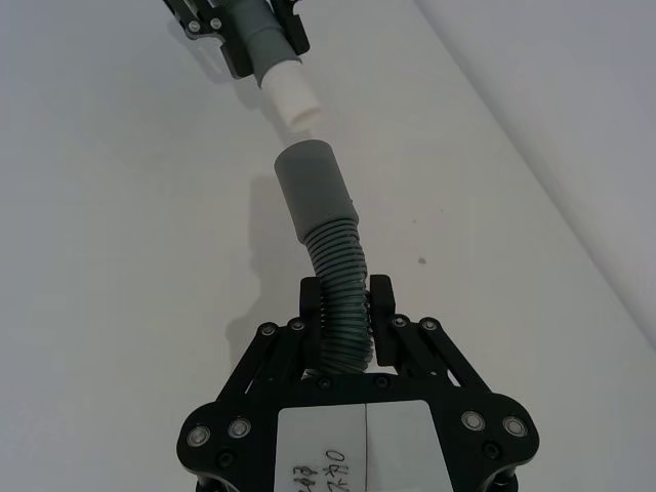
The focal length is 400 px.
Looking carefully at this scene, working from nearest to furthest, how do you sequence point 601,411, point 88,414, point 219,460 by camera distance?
1. point 219,460
2. point 88,414
3. point 601,411

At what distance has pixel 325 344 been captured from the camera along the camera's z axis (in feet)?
0.51

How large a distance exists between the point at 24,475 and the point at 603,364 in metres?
0.29

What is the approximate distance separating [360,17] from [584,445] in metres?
0.32

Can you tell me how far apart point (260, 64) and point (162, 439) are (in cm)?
16.2

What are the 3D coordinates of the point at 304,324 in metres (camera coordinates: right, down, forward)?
(-0.009, 0.029, 0.150)

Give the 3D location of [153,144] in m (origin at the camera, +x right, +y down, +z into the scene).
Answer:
(-0.093, -0.054, 0.212)

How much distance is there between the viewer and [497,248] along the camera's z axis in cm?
25.2

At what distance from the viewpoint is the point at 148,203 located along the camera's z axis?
0.20m

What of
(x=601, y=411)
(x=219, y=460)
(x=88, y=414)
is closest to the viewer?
(x=219, y=460)

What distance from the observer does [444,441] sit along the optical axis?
97 millimetres

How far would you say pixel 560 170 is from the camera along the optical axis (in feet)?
0.99

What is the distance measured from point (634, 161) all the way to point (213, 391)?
0.31 meters

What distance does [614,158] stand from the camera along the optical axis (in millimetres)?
290

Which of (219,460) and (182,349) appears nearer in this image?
(219,460)

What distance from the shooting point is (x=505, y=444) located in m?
0.10

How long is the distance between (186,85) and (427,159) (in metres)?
0.16

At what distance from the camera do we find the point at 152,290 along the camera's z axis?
0.605 ft

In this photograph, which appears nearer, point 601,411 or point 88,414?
point 88,414

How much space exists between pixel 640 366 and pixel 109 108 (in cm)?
34.9

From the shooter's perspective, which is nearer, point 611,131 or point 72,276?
point 72,276

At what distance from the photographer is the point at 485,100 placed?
315 mm

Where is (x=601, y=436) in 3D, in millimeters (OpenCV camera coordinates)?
(151, 106, 222)
